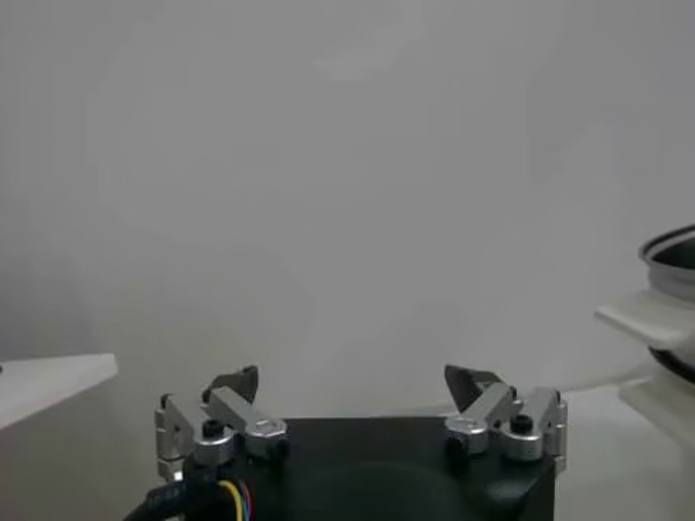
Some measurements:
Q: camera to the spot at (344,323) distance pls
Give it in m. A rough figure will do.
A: 0.65 metres
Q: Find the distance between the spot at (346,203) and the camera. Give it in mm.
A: 632 millimetres
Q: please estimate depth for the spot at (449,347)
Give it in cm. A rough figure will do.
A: 64 centimetres
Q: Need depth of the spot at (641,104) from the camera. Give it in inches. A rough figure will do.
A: 23 inches
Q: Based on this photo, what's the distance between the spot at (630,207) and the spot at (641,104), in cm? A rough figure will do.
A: 13 centimetres
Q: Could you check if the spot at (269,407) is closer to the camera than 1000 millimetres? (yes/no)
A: yes
